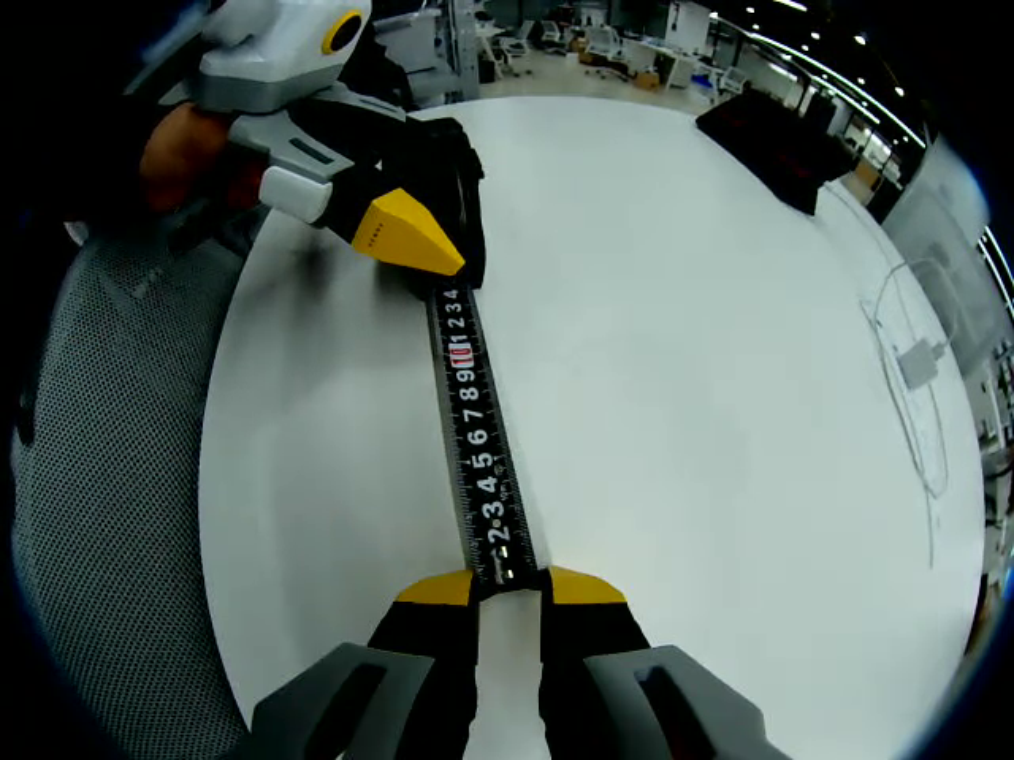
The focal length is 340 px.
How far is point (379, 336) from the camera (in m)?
0.17
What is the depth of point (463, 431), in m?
0.13
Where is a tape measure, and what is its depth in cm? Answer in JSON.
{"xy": [484, 482], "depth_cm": 11.9}
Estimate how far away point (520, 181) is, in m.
0.22
